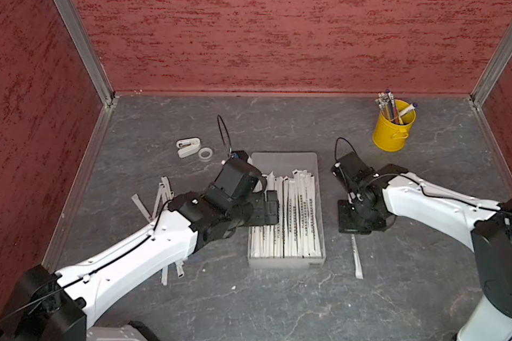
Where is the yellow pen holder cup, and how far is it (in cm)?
(388, 136), 105.1 cm
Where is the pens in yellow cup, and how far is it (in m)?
(384, 101), 0.977 m
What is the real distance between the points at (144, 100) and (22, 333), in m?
0.87
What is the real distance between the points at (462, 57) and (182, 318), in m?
1.04
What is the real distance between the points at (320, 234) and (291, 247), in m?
0.07
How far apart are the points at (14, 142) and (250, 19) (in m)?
0.63
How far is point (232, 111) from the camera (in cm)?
119.8
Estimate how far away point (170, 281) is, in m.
0.86
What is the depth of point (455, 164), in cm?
108.0
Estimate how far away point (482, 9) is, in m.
1.04
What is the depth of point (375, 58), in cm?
116.5
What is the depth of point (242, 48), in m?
1.13
